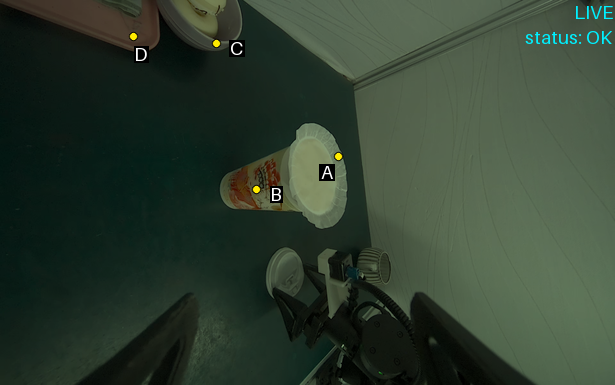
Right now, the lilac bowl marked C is 33 centimeters from the gripper tips.
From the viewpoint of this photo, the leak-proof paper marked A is 28 centimeters away.
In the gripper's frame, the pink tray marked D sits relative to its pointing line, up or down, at 12 centimeters up.
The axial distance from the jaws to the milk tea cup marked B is 18 centimeters.
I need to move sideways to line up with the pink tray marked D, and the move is 21 centimeters to the left.
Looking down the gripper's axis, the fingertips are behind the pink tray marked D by 25 centimeters.
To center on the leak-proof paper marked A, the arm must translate right.
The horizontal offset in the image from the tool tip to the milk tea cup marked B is 6 centimeters to the left.
